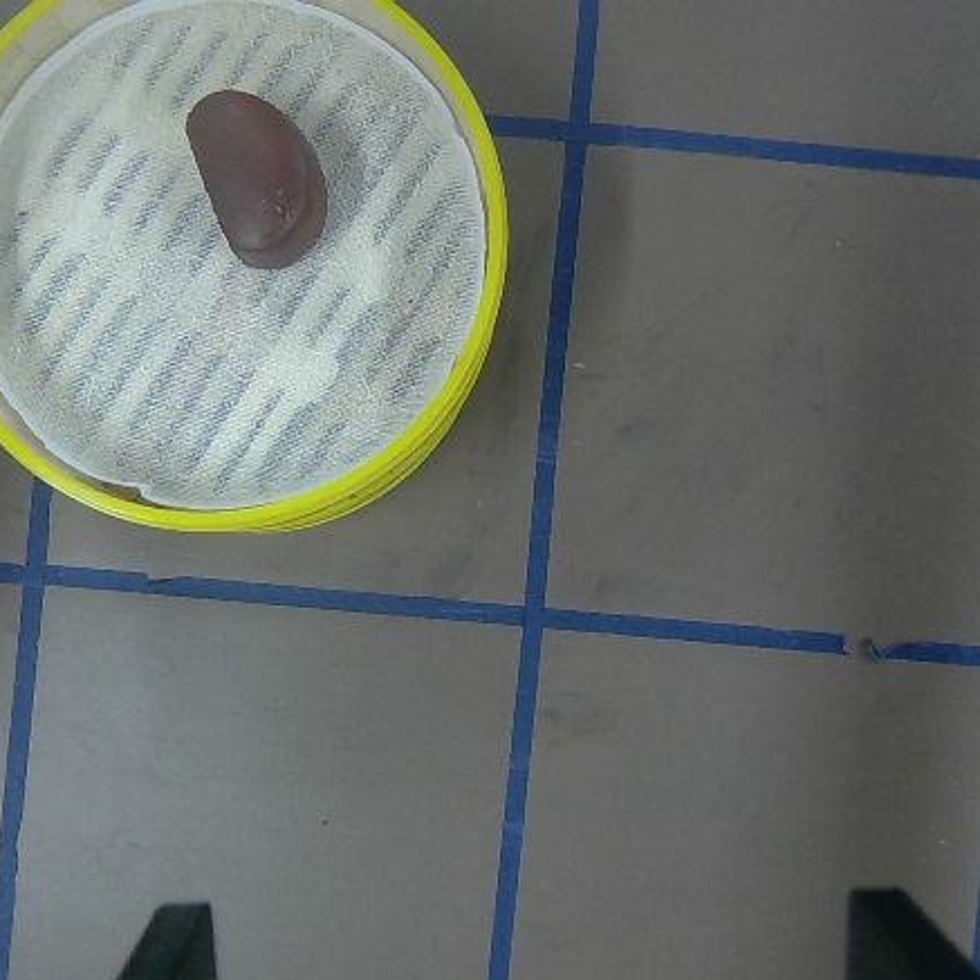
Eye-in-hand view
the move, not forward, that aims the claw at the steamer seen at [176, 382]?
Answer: The move is 123 millimeters left and 97 millimeters up.
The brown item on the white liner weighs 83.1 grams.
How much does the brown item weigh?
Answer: The brown item weighs 83.1 grams.
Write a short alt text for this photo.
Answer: Brown item in a round container on a taped grid
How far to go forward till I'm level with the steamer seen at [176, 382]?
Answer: Around 271 millimeters to go.
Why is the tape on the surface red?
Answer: The tape on the surface is actually blue, not red.
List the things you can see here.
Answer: Round yellow-rimmed container, white liner, brown item, taped surface, dark gripper tips
